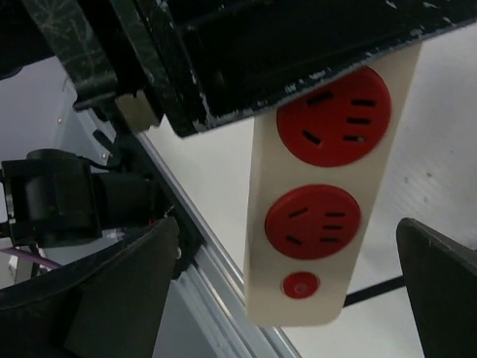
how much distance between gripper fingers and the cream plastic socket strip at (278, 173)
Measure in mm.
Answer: ~27 mm.
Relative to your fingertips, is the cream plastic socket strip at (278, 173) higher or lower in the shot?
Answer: Higher.
